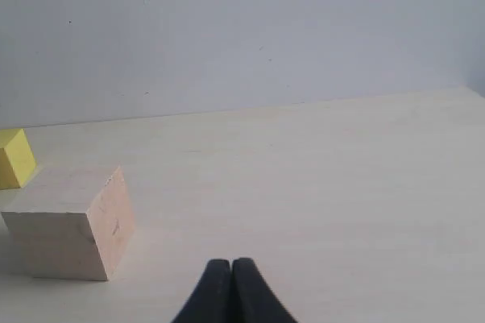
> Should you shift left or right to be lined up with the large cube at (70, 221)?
Left
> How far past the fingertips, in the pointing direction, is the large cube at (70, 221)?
7.6 inches
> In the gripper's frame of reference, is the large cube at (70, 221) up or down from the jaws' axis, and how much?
2.9 inches down
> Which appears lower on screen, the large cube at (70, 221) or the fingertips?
The fingertips
